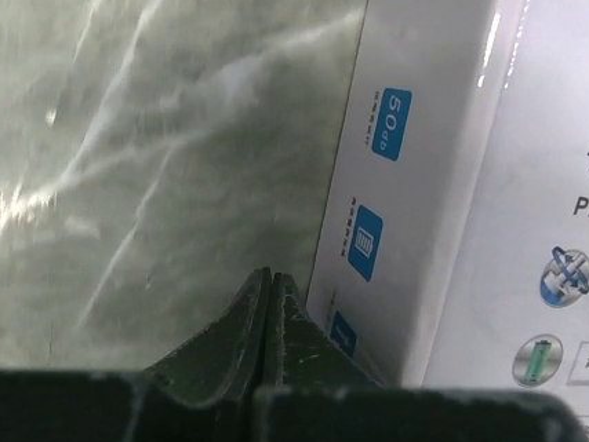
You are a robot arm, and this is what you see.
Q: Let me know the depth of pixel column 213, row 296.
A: 0.159 meters.
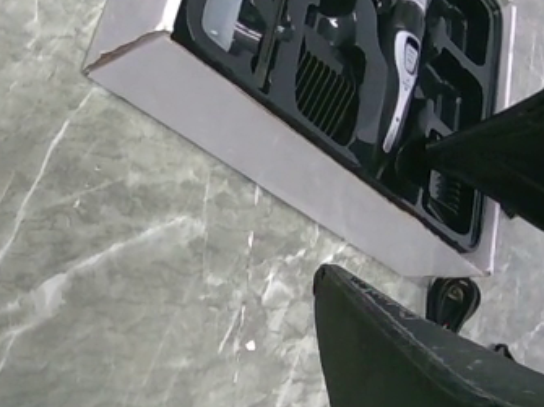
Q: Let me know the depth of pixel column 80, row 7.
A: 0.281 meters.
